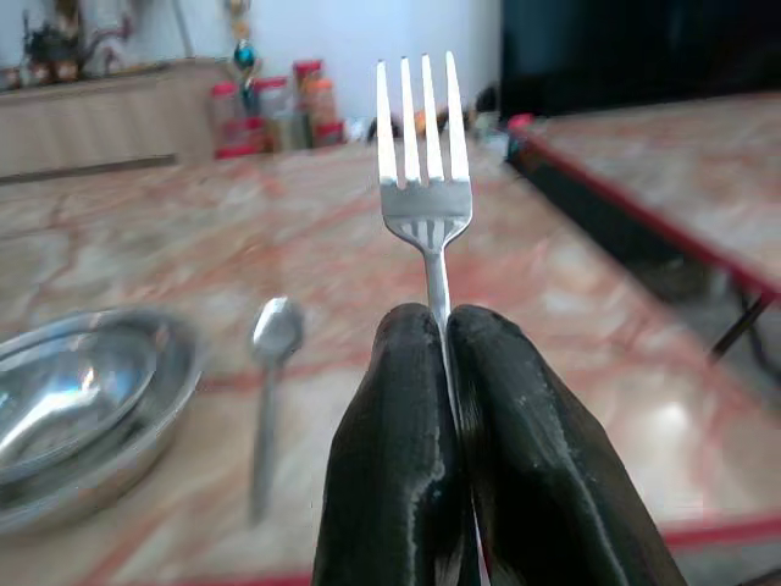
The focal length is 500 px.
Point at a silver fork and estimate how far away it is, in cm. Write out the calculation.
Pixel: (430, 214)
Endpoints: (382, 205), (471, 194)
Span in pixels = √((471 − 382)² + (205 − 194)²) = 90 px
Physical span ≈ 2.3 cm
Distance from the camera = focal length × physical span / span in pixels = 500 × 2.3 / 90 = 12.8 cm
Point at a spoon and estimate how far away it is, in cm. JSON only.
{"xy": [277, 332], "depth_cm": 36.0}
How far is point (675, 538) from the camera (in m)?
0.214
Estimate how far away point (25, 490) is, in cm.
22.7
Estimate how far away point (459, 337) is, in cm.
8.3
